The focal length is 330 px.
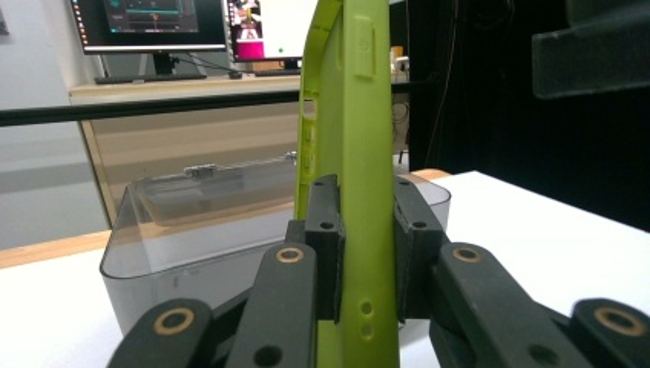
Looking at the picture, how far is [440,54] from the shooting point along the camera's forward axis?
4.346ft

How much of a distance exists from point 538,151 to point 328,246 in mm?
1296

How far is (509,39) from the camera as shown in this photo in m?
1.19

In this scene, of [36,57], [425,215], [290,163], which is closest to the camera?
[425,215]

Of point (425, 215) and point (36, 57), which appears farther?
point (36, 57)

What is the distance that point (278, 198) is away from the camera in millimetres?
374

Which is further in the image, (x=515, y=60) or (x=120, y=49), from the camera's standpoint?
(x=120, y=49)

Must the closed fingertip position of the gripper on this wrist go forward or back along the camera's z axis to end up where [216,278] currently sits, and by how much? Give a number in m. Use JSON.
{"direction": "forward", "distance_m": 0.068}

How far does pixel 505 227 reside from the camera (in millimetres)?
401

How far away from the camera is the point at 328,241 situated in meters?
0.07

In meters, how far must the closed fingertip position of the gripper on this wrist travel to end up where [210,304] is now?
0.12

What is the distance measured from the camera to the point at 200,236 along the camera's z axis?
0.35m

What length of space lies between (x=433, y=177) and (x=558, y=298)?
1.211ft

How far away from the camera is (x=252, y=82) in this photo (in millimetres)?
1383

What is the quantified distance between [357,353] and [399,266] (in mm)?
23

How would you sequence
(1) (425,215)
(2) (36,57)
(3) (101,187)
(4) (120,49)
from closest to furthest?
1. (1) (425,215)
2. (2) (36,57)
3. (3) (101,187)
4. (4) (120,49)

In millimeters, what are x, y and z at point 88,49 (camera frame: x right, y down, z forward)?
(-1036, -585, 1438)

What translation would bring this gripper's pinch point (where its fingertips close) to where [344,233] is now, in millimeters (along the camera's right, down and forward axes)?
(-6, 3, -44)

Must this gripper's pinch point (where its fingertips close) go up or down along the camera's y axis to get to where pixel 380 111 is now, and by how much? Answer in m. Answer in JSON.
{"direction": "up", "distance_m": 0.025}

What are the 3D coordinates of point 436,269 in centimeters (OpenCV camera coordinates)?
(2.1, 1.7, 6.4)

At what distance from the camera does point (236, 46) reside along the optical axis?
1.67m

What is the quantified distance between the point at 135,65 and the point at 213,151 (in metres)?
0.99

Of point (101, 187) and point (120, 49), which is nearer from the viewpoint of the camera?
point (101, 187)

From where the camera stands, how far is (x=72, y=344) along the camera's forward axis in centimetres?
25.0

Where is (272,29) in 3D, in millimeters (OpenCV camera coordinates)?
(-274, -786, 1691)

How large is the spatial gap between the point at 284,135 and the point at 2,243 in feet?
3.67

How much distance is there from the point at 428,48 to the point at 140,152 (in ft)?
4.04
